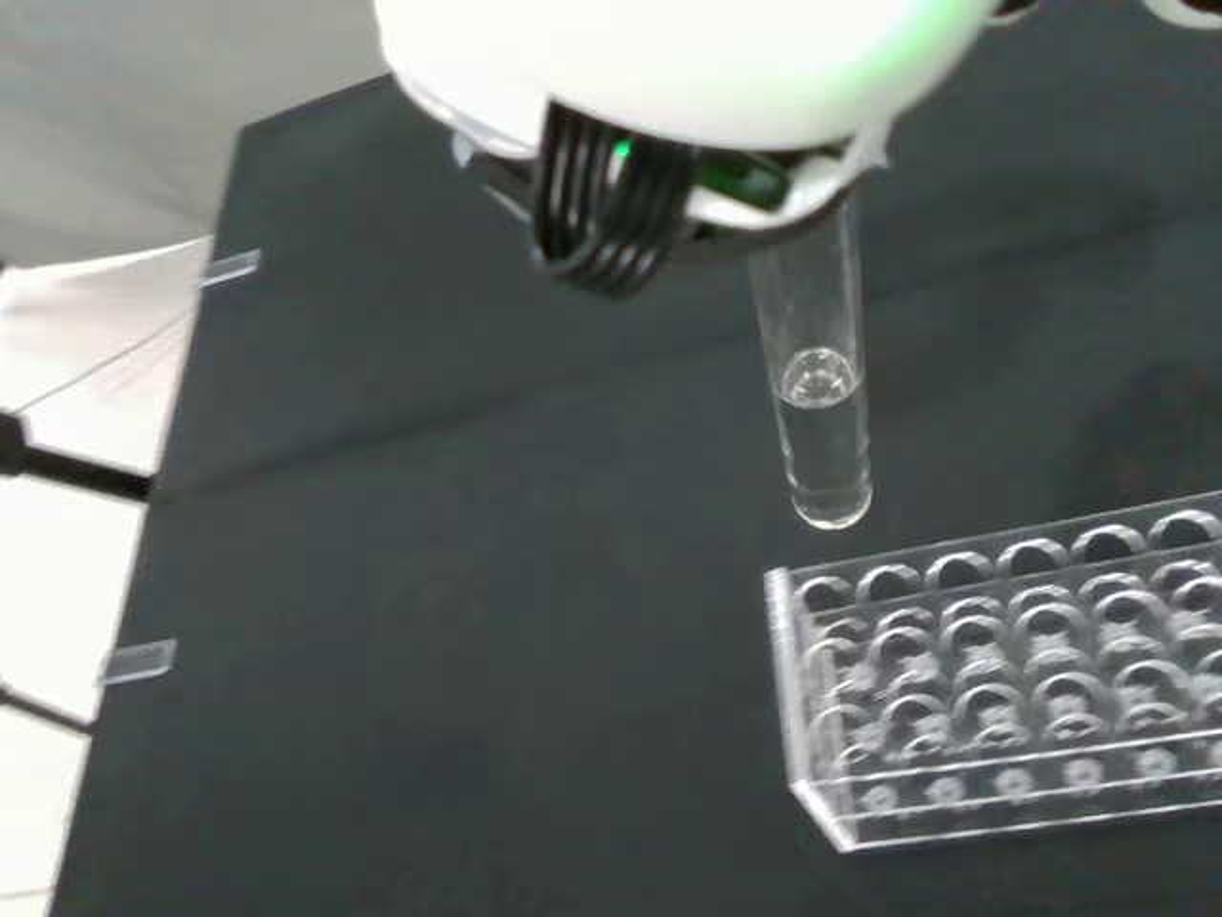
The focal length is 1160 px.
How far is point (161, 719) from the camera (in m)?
0.605
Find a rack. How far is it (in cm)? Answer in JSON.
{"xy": [1012, 681], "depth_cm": 44.4}
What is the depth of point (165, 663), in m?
0.627
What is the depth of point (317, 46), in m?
1.252
